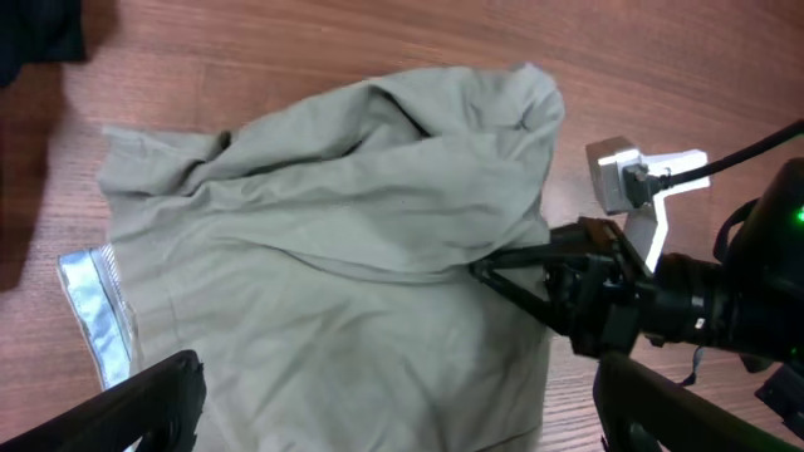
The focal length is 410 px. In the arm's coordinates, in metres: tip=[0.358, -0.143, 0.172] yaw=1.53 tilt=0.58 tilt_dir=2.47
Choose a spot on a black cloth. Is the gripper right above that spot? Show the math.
Black cloth: at (40, 23)
Spot straight below the gripper: (301, 277)
Error right in the image: about -0.128 m
Error up in the image: about 0.129 m
Image right, in the arm's axes = (cos(yaw), sin(yaw)) = (cos(1.53), sin(1.53)) = (0.041, 0.999)
Image up, in the arm's axes = (-sin(yaw), cos(yaw)) = (-0.999, 0.041)
Move = error right * image right + error up * image up = -0.128 * (0.041, 0.999) + 0.129 * (-0.999, 0.041) = (-0.134, -0.123) m
Target = tip + move = (0.358, -0.143) + (-0.134, -0.123) = (0.224, -0.266) m
Length of the move = sqrt((-0.134)^2 + (-0.123)^2) = 0.182 m
Lined up (within 0.02 m)? 0.182 >= 0.02, so no
